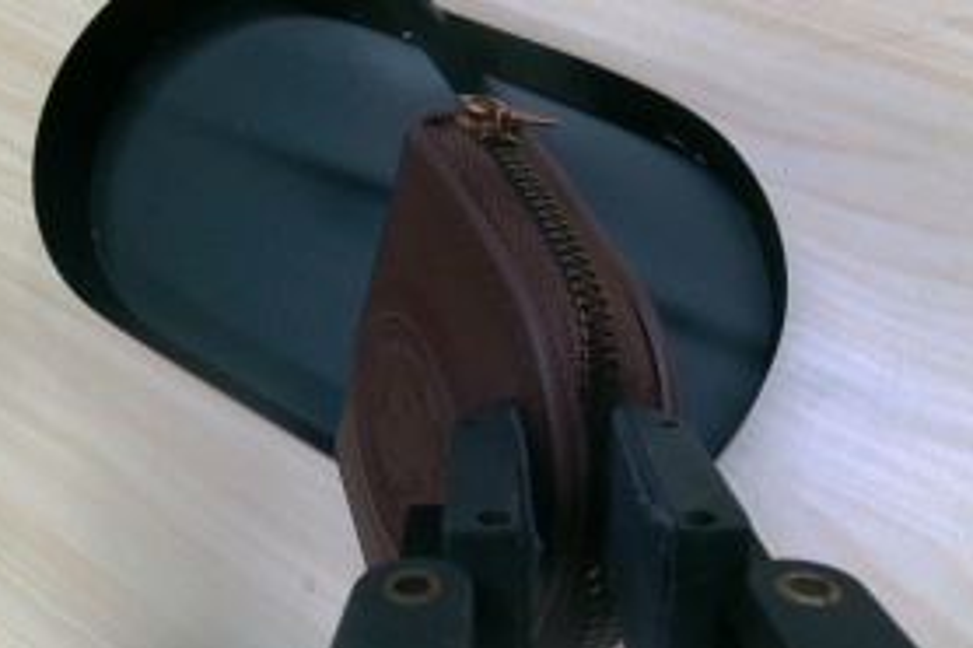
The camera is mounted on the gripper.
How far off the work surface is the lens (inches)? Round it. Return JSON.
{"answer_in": 10}
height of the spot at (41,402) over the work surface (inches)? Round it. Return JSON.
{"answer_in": 0}
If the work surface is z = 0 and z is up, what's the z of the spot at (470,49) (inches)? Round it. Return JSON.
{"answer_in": 1}
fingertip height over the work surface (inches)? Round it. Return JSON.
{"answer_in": 6}
